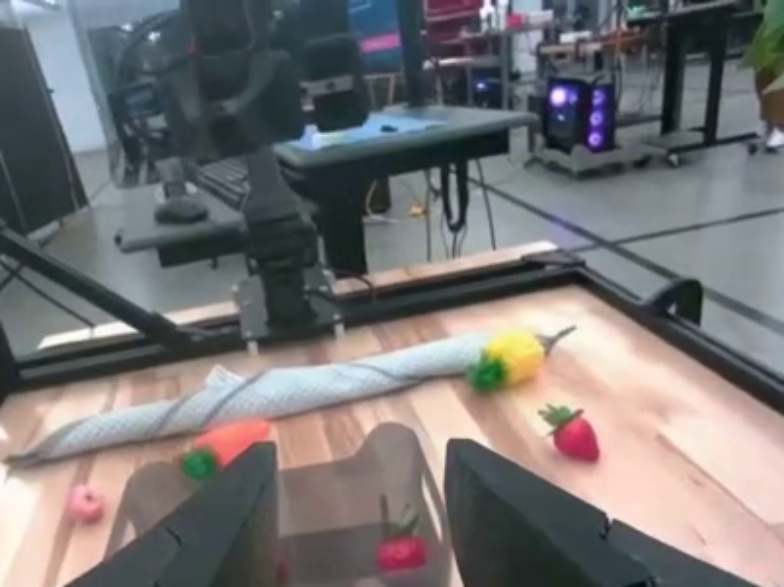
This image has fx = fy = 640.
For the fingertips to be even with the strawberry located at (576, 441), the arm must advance 33.7 cm.
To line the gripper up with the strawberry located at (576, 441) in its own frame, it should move 20.0 cm right and 17.8 cm down.
